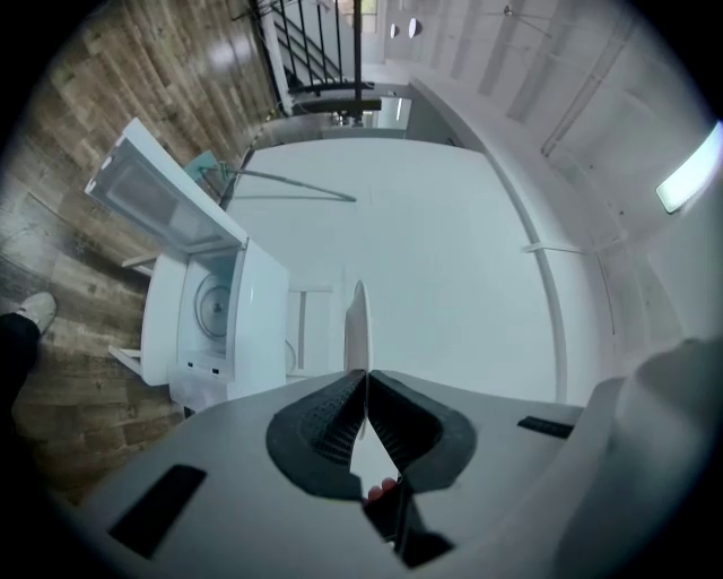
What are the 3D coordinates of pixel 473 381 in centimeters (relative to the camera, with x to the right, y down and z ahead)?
(47.7, 40.5, 60.3)

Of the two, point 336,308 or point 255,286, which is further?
point 336,308

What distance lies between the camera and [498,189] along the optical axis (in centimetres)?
95.9

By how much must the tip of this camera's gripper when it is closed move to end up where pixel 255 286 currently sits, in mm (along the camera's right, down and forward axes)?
(-291, -56, 298)

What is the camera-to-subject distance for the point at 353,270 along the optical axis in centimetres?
74.2

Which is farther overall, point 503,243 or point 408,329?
point 503,243

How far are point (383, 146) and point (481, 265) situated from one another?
1070 millimetres

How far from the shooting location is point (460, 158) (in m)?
1.043

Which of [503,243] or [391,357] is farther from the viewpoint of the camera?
[503,243]

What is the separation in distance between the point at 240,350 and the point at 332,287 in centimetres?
40.9

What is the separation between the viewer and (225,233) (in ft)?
1.005

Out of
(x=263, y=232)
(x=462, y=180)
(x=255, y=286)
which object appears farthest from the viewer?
(x=462, y=180)

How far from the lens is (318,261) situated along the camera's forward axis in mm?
750

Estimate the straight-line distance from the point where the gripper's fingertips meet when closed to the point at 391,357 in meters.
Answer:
0.581

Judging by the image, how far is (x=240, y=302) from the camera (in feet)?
1.115

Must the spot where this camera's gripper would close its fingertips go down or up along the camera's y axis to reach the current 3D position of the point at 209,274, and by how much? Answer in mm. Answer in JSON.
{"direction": "up", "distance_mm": 96}

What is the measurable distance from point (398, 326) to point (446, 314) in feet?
0.734

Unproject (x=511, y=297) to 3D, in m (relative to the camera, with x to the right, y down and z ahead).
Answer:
(0.764, 0.053, 0.716)

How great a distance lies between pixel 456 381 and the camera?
0.606 metres

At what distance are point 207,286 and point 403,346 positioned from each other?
72.9 centimetres

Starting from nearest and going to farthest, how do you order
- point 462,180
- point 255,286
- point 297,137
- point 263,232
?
point 255,286, point 263,232, point 462,180, point 297,137

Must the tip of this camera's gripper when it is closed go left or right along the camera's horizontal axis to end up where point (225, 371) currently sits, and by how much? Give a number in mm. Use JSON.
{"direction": "left", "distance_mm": 315}

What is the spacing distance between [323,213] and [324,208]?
0.032 metres

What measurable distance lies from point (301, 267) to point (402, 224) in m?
0.538

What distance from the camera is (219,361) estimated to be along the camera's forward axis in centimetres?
30.2

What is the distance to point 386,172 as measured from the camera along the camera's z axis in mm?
942

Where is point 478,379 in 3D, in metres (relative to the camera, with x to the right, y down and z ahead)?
(0.501, 0.399, 0.605)
